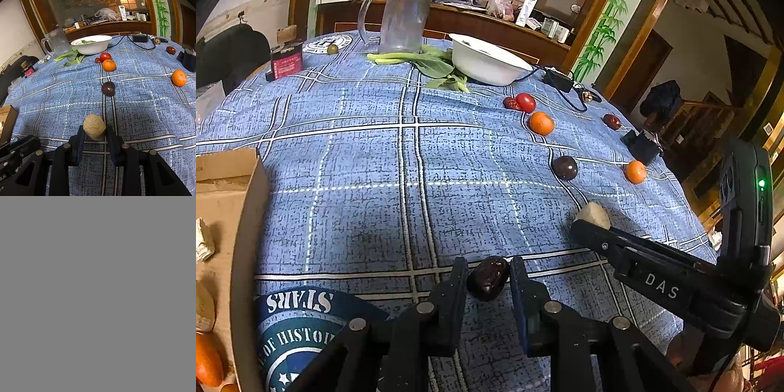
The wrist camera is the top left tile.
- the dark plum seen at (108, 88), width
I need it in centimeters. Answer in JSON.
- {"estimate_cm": 2.5}
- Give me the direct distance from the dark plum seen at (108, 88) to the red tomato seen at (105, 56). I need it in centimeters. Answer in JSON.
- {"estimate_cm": 12.7}
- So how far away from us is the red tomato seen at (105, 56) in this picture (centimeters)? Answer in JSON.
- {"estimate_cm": 23.0}
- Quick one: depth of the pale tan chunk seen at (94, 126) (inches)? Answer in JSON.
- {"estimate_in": 4.1}
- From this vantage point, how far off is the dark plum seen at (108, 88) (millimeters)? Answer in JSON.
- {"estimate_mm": 157}
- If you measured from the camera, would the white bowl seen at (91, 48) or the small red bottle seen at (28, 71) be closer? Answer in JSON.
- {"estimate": "white bowl"}
